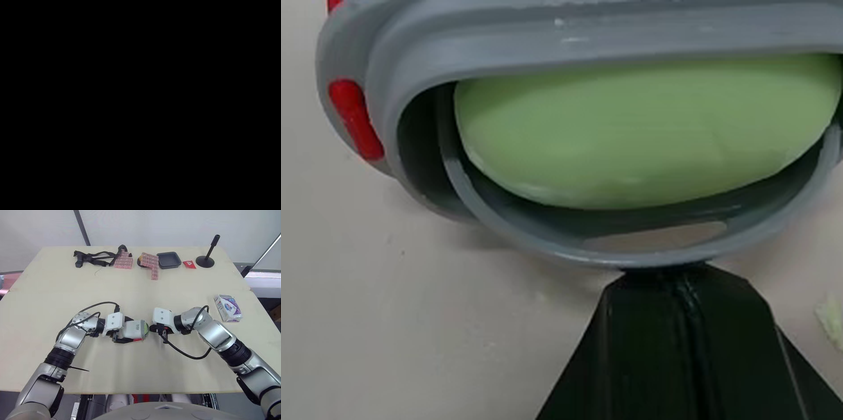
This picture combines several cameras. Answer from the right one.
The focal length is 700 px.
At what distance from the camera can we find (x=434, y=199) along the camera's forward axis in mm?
93

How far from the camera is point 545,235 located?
9.1 cm

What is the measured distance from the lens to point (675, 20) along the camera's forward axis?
7.8 centimetres

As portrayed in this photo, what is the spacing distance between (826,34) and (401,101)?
4.8 centimetres

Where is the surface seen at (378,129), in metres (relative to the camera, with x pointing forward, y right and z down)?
(0.084, -0.022, -0.010)

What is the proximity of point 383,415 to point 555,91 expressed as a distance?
0.06 metres

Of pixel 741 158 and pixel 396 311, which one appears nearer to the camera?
pixel 741 158

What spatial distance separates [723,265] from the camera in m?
0.11

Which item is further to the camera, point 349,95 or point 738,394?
point 349,95

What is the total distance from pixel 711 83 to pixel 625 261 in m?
0.02

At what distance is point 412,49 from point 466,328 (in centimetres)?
5.2

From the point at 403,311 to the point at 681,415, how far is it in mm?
67

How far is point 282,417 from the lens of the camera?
0.12 meters

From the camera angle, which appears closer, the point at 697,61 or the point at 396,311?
the point at 697,61

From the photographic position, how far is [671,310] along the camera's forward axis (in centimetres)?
8.0

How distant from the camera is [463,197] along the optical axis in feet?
0.29

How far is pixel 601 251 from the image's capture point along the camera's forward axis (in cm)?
9.0

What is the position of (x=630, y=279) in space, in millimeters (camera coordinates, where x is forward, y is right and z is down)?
(89, 9, 9)

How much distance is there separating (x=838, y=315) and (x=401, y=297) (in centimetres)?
7.2

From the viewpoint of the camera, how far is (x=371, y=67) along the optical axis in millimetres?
81

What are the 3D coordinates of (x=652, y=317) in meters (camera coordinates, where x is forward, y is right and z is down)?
(0.078, 0.010, 0.012)
